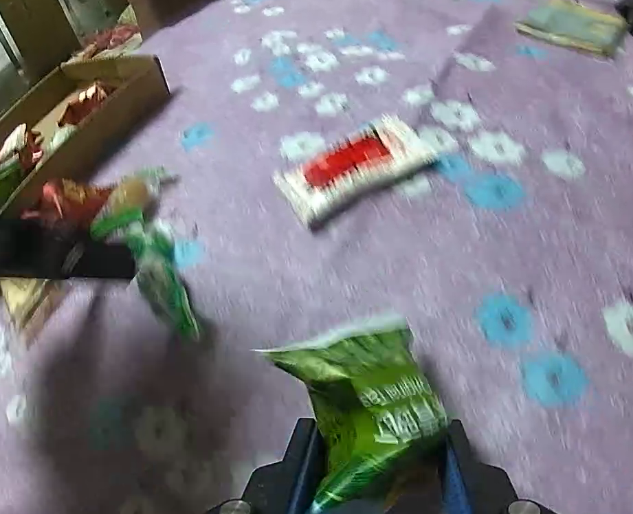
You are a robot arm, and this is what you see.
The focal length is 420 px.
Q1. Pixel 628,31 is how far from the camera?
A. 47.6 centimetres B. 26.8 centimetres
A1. B

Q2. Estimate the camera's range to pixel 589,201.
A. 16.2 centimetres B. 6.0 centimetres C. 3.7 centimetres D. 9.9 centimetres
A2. A

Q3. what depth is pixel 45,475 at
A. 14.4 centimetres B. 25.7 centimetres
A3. A

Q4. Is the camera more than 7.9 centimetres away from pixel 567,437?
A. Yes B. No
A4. A

